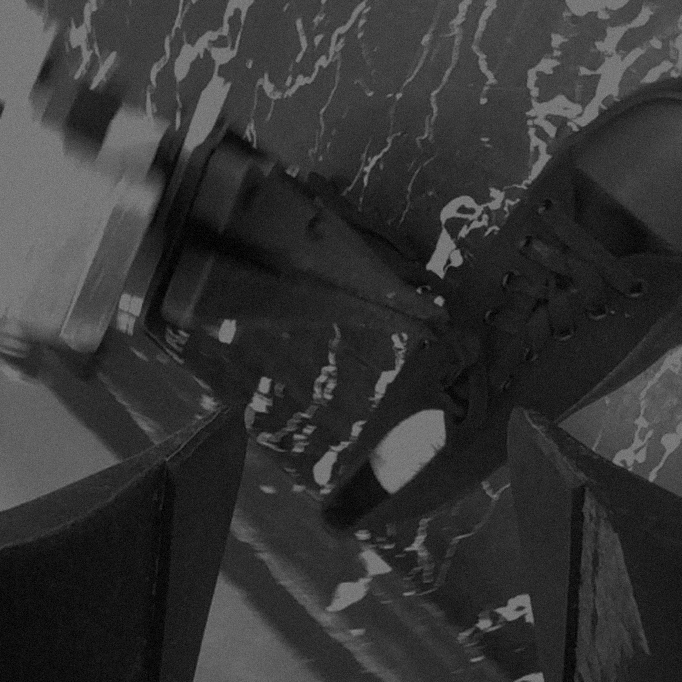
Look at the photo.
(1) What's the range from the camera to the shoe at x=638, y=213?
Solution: 22.4 centimeters
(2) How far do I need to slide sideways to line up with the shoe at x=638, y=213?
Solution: Right 9.5 centimeters
